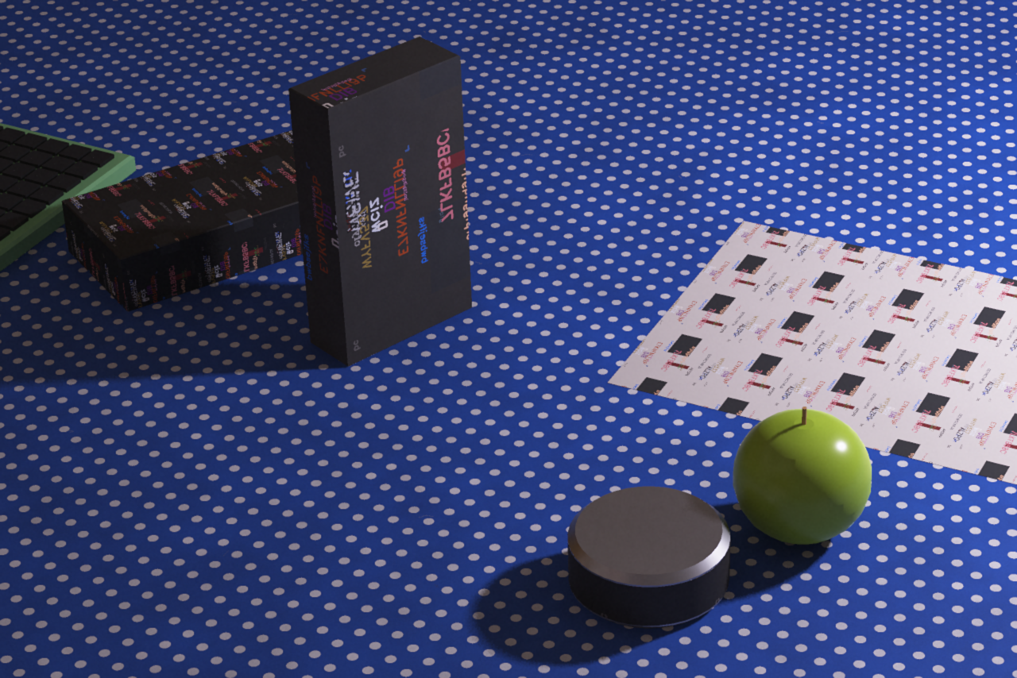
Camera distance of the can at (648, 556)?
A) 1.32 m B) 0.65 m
A
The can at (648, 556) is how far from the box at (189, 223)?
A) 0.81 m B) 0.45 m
B
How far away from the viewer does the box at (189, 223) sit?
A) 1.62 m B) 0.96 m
A
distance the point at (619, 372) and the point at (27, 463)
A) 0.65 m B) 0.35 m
B
